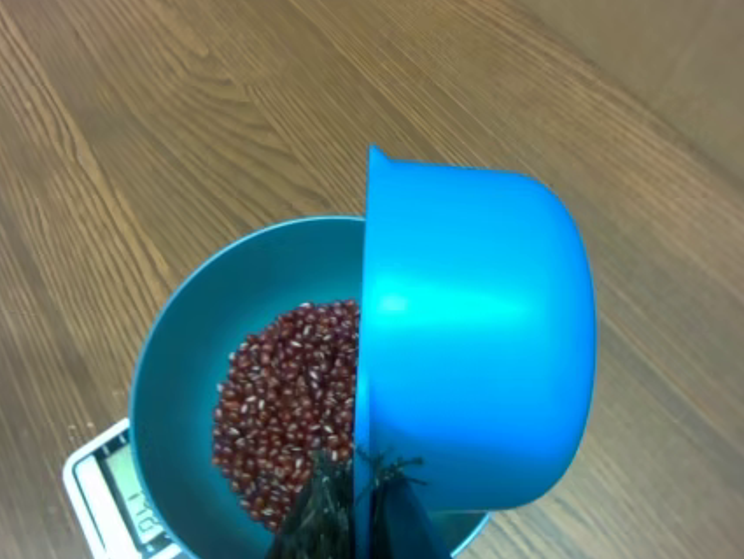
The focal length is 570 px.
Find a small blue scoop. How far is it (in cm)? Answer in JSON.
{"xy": [478, 326], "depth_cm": 10.0}
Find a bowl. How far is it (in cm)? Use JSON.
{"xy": [289, 265], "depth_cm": 29.8}
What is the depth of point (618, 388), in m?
0.346
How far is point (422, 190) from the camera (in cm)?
11.1
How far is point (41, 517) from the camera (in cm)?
31.4
